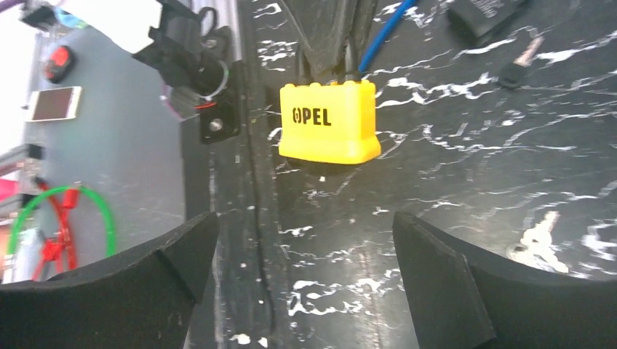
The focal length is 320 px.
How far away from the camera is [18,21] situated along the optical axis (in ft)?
2.721

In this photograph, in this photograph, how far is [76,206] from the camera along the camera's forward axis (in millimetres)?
579

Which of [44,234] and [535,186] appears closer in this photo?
[535,186]

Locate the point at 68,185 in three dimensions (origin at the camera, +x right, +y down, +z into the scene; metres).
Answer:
(-0.468, 0.014, 0.606)

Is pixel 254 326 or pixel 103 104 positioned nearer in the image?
pixel 254 326

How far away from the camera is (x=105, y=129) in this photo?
59.7 centimetres

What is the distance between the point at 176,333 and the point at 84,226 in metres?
0.585

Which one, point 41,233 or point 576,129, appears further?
point 41,233

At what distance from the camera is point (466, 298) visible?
81 mm

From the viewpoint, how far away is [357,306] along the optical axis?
0.350 meters

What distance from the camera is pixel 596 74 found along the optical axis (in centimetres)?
30.8

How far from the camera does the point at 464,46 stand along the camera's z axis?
14.32 inches

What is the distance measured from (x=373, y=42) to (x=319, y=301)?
1.073 ft

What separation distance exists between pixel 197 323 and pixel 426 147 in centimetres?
37.2

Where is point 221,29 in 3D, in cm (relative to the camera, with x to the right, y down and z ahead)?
(-14.6, -24.8, 52.4)

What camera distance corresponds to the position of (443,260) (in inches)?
3.70

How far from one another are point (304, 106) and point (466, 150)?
0.853 ft

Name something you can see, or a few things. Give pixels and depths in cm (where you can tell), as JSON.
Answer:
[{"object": "small silvery key", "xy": [537, 238], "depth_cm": 29.8}, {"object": "black block", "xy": [483, 9]}]
